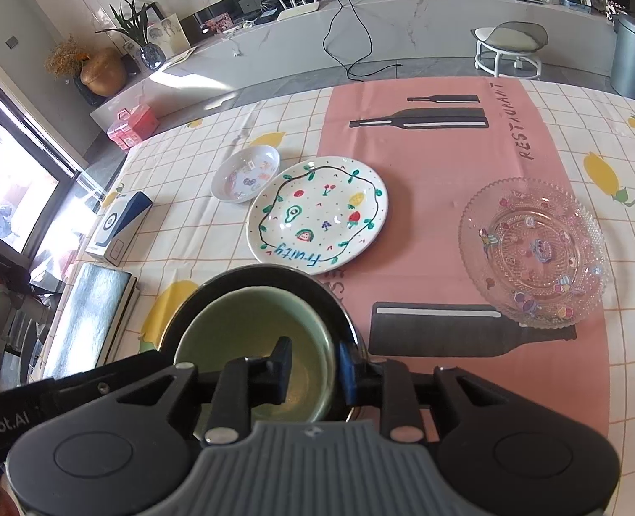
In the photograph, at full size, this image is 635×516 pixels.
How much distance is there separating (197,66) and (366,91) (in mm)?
1348

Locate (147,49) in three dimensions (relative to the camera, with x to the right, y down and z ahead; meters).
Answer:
(-0.935, -1.170, 1.274)

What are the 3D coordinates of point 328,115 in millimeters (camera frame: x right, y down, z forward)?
(15, -191, 393)

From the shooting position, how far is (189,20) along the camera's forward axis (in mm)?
1260

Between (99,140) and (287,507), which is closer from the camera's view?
(287,507)

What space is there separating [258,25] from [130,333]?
1.421 m

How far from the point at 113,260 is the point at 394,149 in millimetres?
392

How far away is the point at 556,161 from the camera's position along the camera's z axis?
0.257 m

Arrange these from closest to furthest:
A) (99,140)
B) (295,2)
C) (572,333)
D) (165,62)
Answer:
1. (572,333)
2. (295,2)
3. (165,62)
4. (99,140)

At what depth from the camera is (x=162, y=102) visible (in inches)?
59.51

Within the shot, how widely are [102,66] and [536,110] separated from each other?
83.74 inches

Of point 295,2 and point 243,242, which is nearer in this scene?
point 243,242

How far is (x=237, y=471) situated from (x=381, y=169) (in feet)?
1.026

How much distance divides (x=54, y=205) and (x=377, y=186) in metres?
2.443

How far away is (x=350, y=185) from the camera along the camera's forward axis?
1.020 ft

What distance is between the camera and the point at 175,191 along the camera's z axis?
1.389 feet

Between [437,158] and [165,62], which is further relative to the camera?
[165,62]

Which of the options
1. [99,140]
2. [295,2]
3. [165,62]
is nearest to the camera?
[295,2]

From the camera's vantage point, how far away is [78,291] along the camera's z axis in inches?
14.05

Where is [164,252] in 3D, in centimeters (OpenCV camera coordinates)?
(-18.8, -0.8, 35.9)

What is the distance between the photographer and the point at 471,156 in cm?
29.1

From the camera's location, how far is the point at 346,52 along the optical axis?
1170 millimetres

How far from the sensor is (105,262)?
1.252 ft
